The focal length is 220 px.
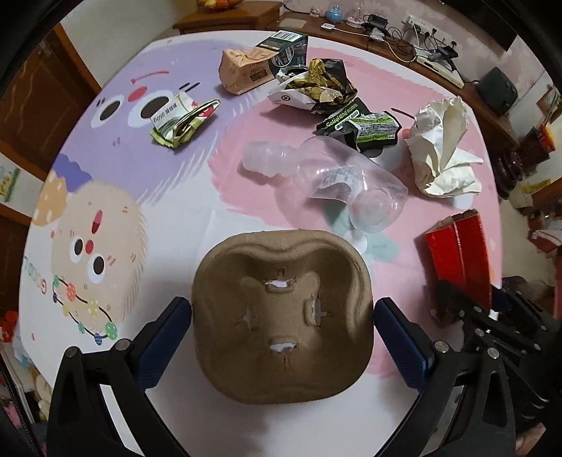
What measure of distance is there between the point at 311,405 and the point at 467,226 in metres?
0.182

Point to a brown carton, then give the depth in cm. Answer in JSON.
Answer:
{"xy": [246, 67], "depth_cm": 15.8}

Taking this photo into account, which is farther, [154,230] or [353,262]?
[154,230]

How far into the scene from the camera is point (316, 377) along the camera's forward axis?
102mm

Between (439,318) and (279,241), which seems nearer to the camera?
(279,241)

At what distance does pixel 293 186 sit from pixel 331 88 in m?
0.095

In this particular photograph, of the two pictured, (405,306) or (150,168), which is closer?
(405,306)

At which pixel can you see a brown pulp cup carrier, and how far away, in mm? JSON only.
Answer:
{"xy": [281, 253], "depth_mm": 116}

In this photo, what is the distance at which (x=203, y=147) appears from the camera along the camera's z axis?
0.579ft

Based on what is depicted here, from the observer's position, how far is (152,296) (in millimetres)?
146

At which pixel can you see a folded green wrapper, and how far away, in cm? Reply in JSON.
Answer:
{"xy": [179, 123], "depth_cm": 15.0}

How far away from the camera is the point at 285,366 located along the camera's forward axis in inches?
4.51

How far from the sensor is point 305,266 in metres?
0.129

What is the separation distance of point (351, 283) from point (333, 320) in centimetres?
2.7

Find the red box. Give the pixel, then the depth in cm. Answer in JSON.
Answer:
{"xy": [457, 246], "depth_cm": 12.8}

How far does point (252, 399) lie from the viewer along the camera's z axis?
0.093 meters

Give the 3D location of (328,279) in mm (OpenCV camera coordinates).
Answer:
(30, 25, 130)

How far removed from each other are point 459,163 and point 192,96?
0.957 ft

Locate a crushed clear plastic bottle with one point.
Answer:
[327,176]

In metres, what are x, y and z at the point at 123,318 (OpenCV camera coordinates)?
(-0.134, 0.069, 0.141)

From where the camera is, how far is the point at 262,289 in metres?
0.138

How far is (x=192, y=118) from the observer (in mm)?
159
